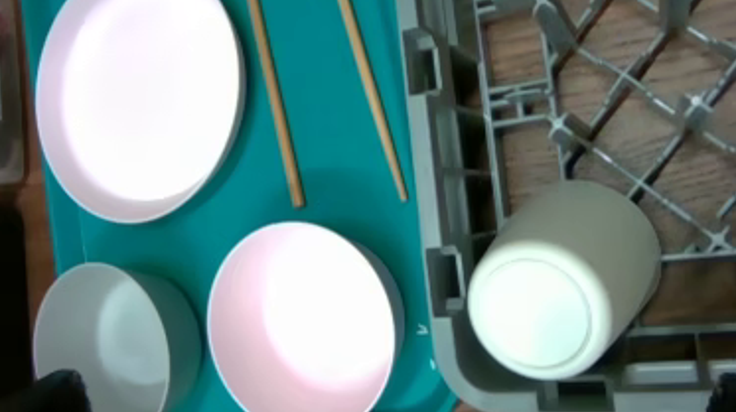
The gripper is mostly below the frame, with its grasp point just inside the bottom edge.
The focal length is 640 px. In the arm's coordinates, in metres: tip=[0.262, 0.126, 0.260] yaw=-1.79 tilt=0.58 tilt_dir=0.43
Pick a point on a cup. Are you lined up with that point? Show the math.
Cup: pixel (559, 284)
Spot straight below the gripper: (547, 277)
Error right in the picture ≈ 0.005 m
Error up in the picture ≈ -0.002 m
Picture right, in the arm's axes = (cos(yaw), sin(yaw)) = (cos(-1.79), sin(-1.79)) = (-0.217, -0.976)
Picture up, in the arm's axes = (-sin(yaw), cos(yaw)) = (0.976, -0.217)
Move = error right × picture right + error up × picture up = 0.005 × (-0.217, -0.976) + (-0.002) × (0.976, -0.217) = (-0.003, -0.004) m
Target = tip + move = (0.262, 0.126) + (-0.003, -0.004) = (0.259, 0.122) m
Distance to move = √((-0.003)² + (-0.004)²) = 0.005 m
Lined up (within 0.02 m)? 0.005 < 0.02, so yes
